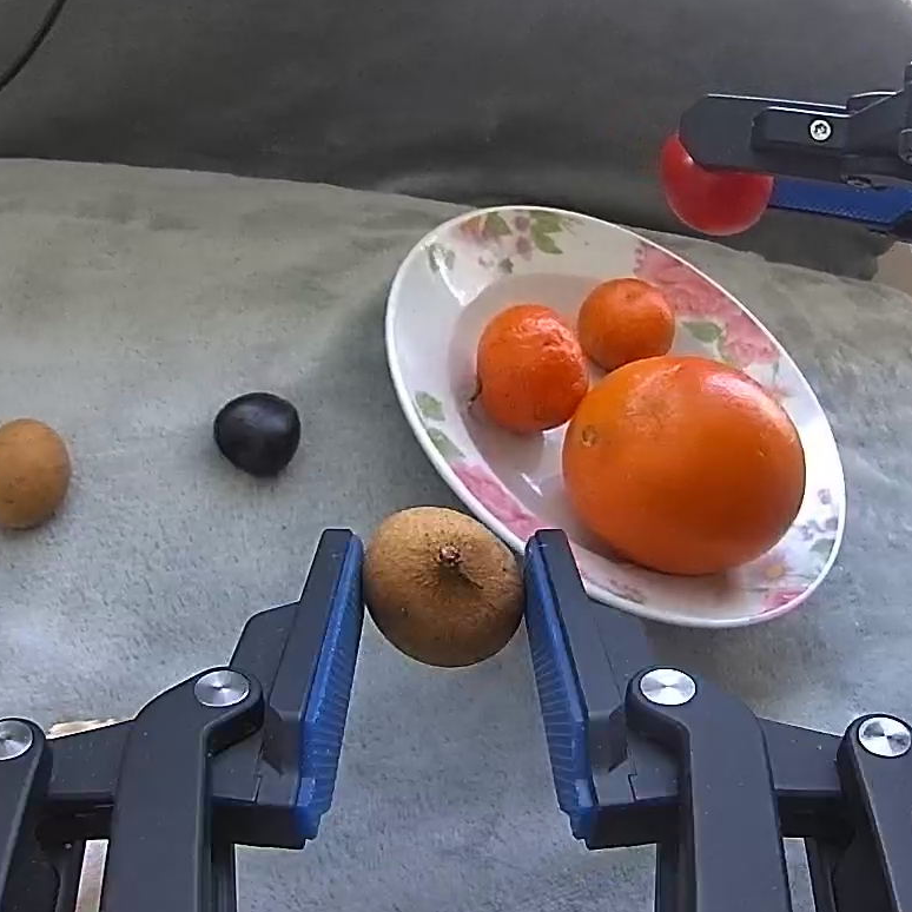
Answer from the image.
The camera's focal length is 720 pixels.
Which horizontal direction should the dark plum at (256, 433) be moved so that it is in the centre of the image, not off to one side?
right
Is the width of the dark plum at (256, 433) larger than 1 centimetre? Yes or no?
yes
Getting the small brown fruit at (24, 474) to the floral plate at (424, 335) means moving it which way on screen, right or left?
right
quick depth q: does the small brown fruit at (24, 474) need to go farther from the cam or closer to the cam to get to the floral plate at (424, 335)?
farther
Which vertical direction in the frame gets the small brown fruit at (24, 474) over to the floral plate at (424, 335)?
up
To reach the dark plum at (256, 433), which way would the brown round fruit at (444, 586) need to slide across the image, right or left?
left
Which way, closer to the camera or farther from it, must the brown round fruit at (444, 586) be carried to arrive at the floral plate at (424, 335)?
farther
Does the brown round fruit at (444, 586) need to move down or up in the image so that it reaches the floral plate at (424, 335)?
up
